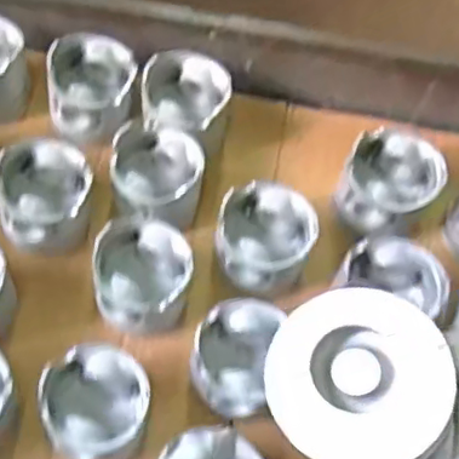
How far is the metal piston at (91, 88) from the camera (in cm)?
79.1
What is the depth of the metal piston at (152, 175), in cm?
74.7
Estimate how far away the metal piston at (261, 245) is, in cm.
73.0
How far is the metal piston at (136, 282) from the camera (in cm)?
70.9
